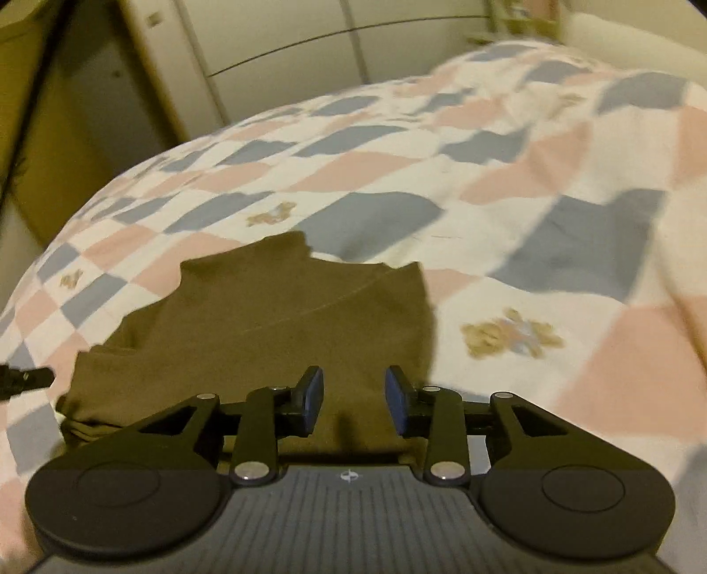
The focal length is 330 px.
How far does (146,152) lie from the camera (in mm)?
2625

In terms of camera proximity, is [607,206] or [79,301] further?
[79,301]

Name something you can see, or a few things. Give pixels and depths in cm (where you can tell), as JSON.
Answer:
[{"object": "cover", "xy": [530, 265], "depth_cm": 26.7}, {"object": "wooden panel", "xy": [53, 132]}]

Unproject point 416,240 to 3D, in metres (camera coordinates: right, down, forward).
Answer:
(0.066, -0.065, 0.341)

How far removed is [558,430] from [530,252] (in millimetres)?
245

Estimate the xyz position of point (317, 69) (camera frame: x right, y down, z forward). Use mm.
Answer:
(-201, -1286, 1493)

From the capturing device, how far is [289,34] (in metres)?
1.33

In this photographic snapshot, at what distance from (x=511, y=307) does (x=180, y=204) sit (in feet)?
2.00

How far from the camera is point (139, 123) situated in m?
2.39

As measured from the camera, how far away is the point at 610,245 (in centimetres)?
23.4

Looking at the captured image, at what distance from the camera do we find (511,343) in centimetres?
22.1

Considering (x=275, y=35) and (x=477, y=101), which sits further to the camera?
(x=275, y=35)

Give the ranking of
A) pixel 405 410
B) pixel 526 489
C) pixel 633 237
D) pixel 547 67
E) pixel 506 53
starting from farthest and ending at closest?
pixel 506 53
pixel 547 67
pixel 633 237
pixel 405 410
pixel 526 489

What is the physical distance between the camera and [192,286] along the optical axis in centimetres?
36.3

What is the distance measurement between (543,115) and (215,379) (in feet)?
1.68

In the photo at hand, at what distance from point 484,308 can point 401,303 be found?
0.07 m

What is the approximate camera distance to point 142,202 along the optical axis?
68.8 centimetres

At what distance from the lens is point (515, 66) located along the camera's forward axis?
1.671 feet
